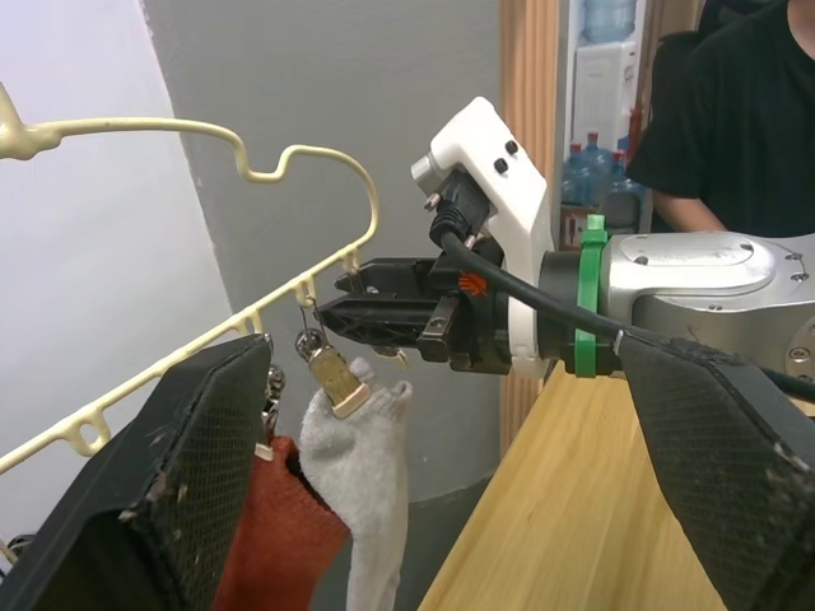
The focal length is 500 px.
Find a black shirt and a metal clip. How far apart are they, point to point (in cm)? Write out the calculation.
Black shirt: pixel (731, 147), depth ≈ 87.4 cm
Metal clip: pixel (347, 393), depth ≈ 23.6 cm
Offset in the image plane ≈ 69.3 cm
Depth offset = 87.4 − 23.6 = 63.8 cm
Straight-line distance = √(offset in the image plane² + depth offset²) = √(69.3² + 63.8²) = 94.2 cm
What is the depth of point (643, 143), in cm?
92.0
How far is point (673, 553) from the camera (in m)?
0.331
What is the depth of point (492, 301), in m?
0.204
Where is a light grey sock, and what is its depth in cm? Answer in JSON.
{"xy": [352, 457], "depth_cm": 23.9}
